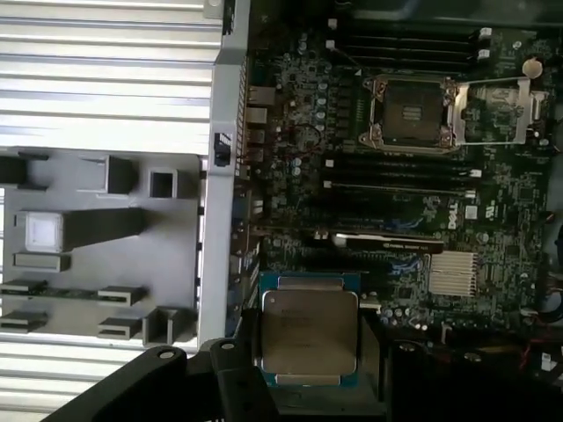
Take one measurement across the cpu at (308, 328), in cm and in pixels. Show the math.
Physical span ≈ 5.0 cm
Edges: (307, 385), (309, 274)
Apparent span = √((309 − 307)² + (385 − 274)²) = 111 px
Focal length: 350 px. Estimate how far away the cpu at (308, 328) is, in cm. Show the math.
Depth = focal length × physical span ÷ apparent span = 350 × 5.0 ÷ 111 = 15.8 cm
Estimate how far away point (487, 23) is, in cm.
33.8
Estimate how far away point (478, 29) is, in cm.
33.4
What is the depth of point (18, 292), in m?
0.36
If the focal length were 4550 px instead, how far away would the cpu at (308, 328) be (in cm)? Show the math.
Depth = focal length × physical span ÷ apparent span = 4550 × 5.0 ÷ 111 = 205.0 cm
